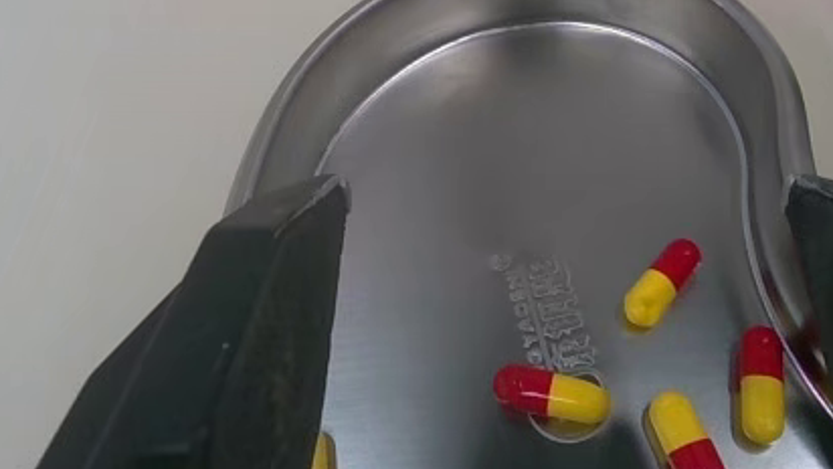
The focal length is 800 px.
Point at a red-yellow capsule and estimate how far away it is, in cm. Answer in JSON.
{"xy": [688, 449], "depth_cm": 12.2}
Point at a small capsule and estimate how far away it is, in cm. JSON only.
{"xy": [648, 302], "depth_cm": 14.9}
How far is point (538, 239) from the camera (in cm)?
15.9
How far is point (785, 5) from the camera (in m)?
0.189
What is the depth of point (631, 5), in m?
0.185
